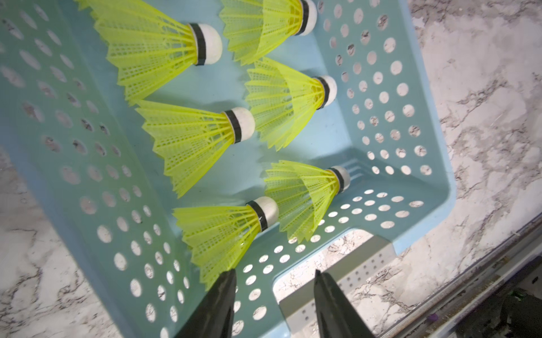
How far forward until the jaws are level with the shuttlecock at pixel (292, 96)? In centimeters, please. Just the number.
9.6
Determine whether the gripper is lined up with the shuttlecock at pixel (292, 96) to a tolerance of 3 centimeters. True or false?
False
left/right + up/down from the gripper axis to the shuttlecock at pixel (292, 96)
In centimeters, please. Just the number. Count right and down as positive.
(1.5, -7.0)
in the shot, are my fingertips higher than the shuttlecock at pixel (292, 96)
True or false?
False
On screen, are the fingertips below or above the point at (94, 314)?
Above
